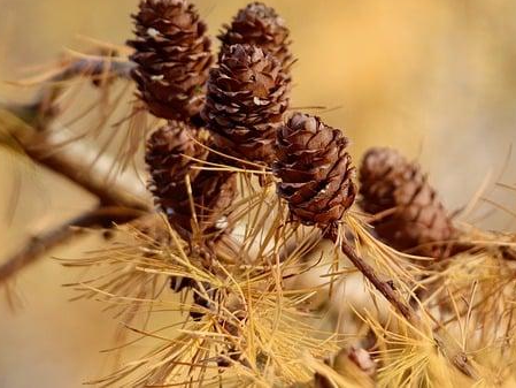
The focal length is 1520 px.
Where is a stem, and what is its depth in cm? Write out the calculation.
Location: (371, 274)
Edges: (328, 226), (414, 321)
Apparent size = sqrt((414 - 328)^2 + (321 - 226)^2) = 128 px
Real size ≈ 2.9 cm
Distance = focal length * real size / apparent size = 1520 * 2.9 / 128 = 34.4 cm
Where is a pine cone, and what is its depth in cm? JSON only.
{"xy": [170, 55], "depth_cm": 38.3}
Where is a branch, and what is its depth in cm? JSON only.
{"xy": [513, 255], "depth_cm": 40.9}
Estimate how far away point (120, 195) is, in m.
0.42
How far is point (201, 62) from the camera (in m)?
0.39
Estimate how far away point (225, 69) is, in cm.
34.6
